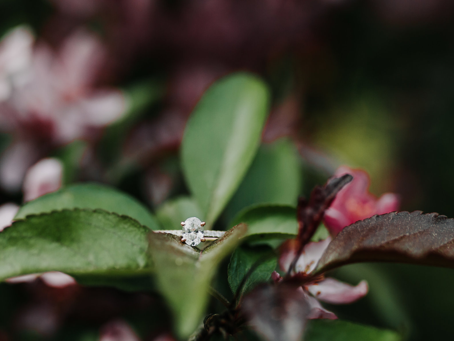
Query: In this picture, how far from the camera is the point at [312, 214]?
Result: It's 125 mm away.
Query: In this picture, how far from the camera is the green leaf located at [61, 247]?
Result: It's 133 mm away.
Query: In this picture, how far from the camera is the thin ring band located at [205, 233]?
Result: It's 147 mm away.
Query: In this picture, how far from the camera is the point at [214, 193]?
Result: It's 168 mm away.
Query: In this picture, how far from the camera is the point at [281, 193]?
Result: It's 187 mm away.
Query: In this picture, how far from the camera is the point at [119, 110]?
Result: It's 237 mm away.
